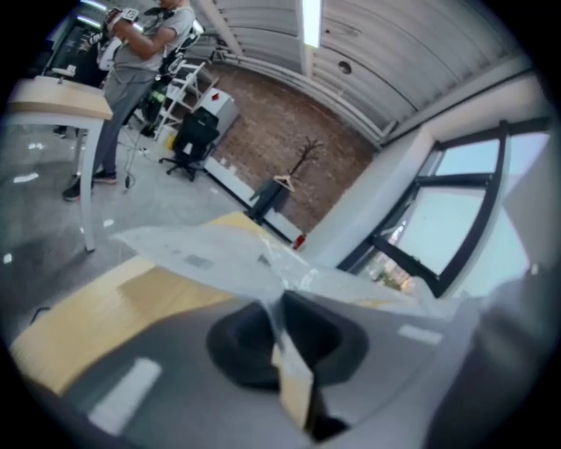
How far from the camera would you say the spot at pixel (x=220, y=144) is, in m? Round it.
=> 2.3
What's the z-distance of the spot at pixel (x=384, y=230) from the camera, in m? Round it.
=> 1.2
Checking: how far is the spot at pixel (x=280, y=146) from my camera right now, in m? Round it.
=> 2.2
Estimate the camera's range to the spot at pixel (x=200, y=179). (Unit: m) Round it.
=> 2.1
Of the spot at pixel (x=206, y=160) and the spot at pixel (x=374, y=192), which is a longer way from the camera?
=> spot at pixel (x=206, y=160)
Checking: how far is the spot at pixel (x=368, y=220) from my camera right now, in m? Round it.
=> 1.2
